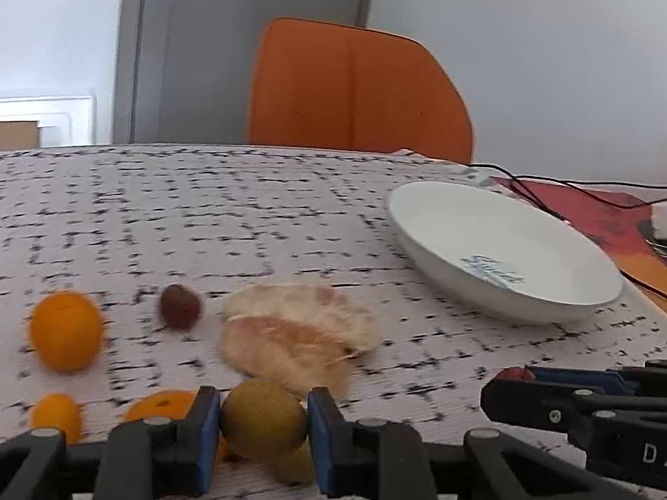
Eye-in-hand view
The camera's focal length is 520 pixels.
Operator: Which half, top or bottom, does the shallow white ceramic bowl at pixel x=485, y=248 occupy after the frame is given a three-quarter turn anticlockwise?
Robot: bottom
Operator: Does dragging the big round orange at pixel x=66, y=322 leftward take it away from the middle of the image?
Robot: yes
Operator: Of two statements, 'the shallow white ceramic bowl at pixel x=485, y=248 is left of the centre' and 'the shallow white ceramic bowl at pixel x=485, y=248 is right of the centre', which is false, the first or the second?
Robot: the first
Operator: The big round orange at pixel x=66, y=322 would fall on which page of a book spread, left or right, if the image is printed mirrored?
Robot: right
